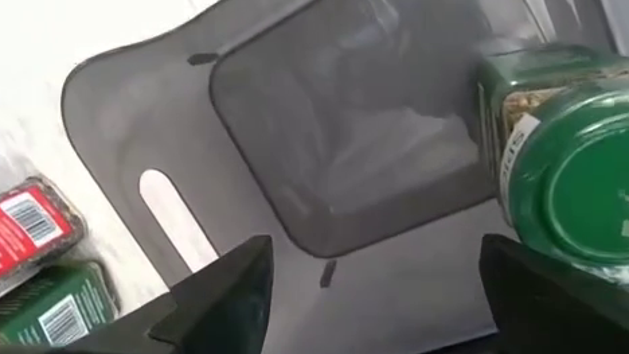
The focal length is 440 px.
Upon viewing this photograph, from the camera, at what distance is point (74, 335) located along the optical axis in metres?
0.257

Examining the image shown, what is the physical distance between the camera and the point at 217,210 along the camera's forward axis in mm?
248

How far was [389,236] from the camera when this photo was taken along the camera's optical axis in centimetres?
22.5

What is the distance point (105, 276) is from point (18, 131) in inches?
3.99

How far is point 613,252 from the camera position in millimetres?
87

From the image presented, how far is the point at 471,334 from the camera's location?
0.232 m

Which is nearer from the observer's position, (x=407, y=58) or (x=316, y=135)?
(x=407, y=58)

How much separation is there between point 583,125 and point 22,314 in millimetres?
266

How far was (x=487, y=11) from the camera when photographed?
0.179m

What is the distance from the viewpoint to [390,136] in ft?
0.681

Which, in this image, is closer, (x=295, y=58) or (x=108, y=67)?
(x=295, y=58)

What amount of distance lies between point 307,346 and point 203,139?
137 millimetres

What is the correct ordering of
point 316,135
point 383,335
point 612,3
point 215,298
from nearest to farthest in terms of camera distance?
point 215,298 < point 612,3 < point 316,135 < point 383,335

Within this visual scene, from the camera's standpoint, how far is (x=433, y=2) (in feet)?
0.600

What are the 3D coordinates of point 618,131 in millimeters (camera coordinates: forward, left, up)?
(80, -59, 9)

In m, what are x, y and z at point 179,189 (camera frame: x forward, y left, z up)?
(0.250, 0.076, -0.007)

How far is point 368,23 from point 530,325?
0.148m

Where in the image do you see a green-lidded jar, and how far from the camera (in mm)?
[610, 185], 84 mm
